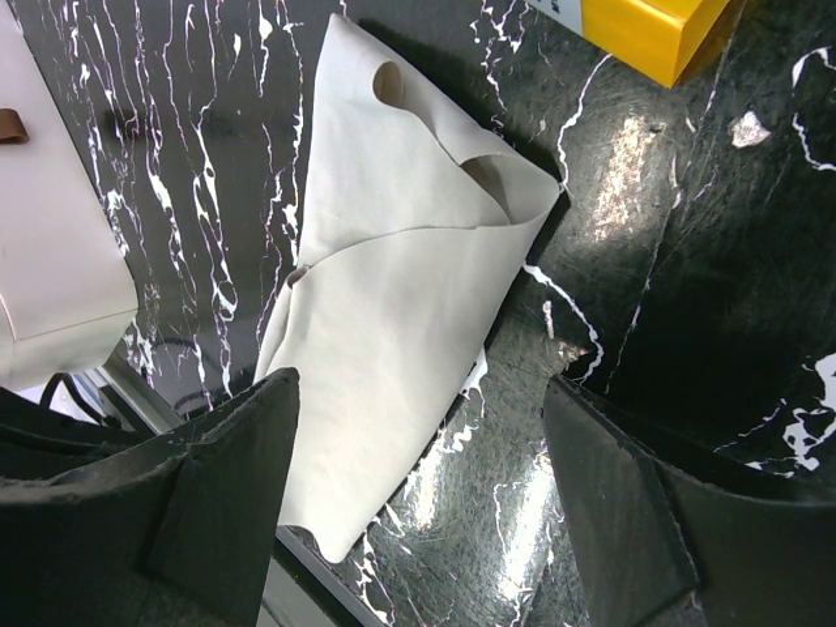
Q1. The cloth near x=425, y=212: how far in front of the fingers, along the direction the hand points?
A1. The forward offset of the cloth near x=425, y=212 from the gripper's fingertips along the gripper's pointing direction is 4.2 cm.

